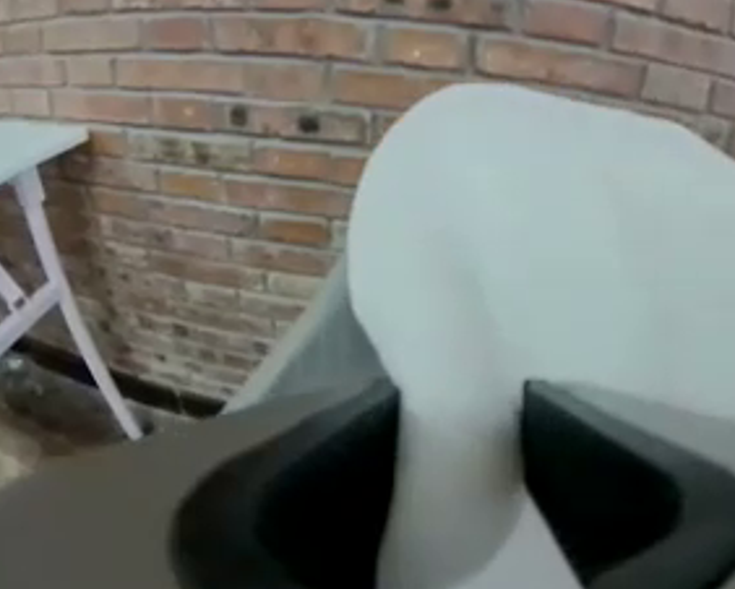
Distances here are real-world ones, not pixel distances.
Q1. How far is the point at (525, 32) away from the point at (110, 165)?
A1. 708 millimetres

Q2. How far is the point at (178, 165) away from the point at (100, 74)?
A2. 203 millimetres

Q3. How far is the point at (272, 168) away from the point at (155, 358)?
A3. 631 millimetres

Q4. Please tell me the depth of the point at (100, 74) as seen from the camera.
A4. 532 millimetres

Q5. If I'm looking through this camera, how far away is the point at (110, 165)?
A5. 634 millimetres

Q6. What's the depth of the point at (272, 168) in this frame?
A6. 576 millimetres

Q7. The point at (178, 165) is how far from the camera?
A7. 606 millimetres

